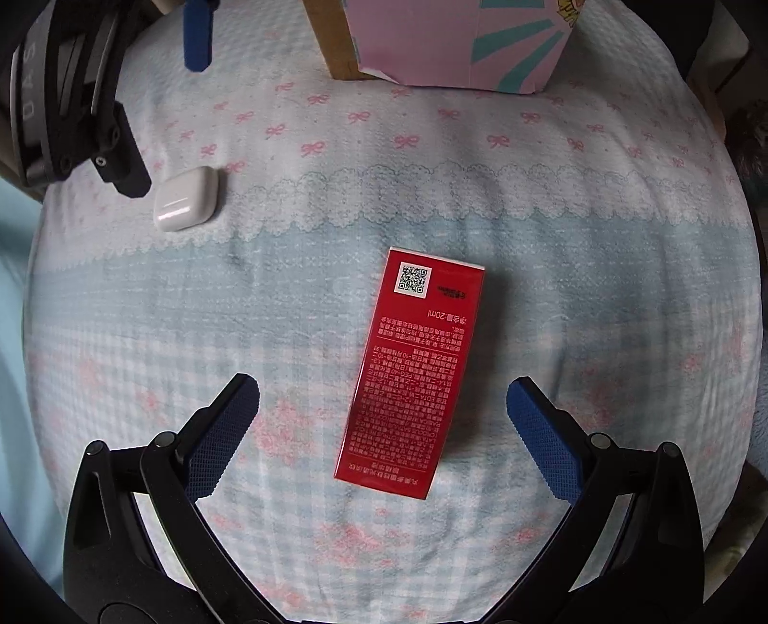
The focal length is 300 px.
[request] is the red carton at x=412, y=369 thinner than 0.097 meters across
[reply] yes
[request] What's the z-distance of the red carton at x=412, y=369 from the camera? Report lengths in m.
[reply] 0.112
